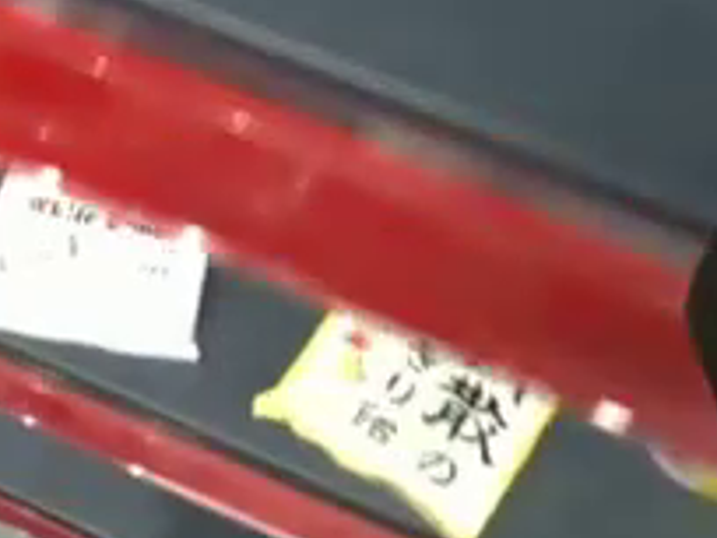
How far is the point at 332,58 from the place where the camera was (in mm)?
215

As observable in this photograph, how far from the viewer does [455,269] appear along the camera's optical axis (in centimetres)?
21.7

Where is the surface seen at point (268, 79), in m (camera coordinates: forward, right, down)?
(0.216, -0.017, -0.035)

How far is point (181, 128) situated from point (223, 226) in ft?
0.07

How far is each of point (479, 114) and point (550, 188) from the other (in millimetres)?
18

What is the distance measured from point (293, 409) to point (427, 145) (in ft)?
1.32

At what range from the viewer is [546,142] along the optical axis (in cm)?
21.4

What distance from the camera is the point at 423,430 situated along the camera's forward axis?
1.972 feet

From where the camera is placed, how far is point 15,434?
3.239 ft

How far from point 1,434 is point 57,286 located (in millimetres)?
433

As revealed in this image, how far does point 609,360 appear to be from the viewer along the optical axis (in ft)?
0.72

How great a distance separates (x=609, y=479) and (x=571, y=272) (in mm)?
434

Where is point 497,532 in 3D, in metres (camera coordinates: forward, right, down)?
(0.607, 0.069, 0.136)

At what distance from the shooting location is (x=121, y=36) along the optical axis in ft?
0.71

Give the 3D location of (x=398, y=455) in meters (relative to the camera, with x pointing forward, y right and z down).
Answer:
(0.598, 0.020, 0.096)

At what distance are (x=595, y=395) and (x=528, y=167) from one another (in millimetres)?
46

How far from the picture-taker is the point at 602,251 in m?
0.21

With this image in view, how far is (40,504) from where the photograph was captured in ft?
3.19
